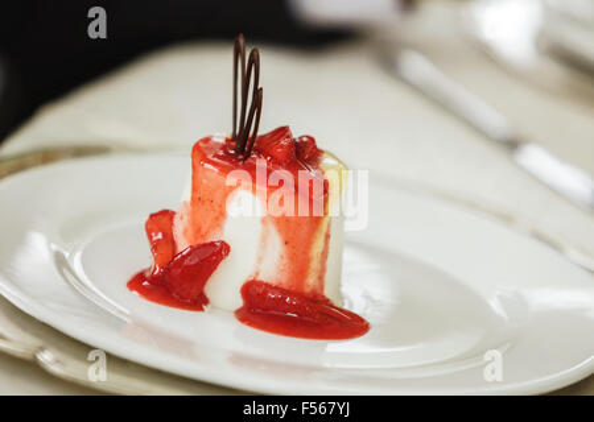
Give the depth of the chocolate garnish at (255, 98) relative to the camera. (in millimeters) Tell me briefly.
Approximately 450 millimeters.

Compute the depth of the strawberry slice at (160, 239) in camera coordinates. (in millimeters) Tell me briefly.
Estimated at 463 millimeters.

Would you say the dessert at (255, 228) lies more than 300 millimeters from where the camera is?
yes

I'd like to know the distance between the dessert at (255, 228) and the strawberry slice at (160, 239). (in millimeters) Tell me briefly.
About 37 millimeters.

How much distance lies between pixel (69, 212) and the chocolate garnish at (255, 98), point to point? (in millimeters) Tell me briefly.
That's roughly 92 millimeters.

What distance is there between pixel (188, 222) and pixel (457, 247)? (in millimeters) Tell me briefly.
Estimated: 116 millimeters.

Estimate how far from the lens pixel (457, 247) is. (in millimeters) Tell me briefly.
514 millimeters or so.

Under 1000 millimeters from the camera, pixel (394, 306)?
yes

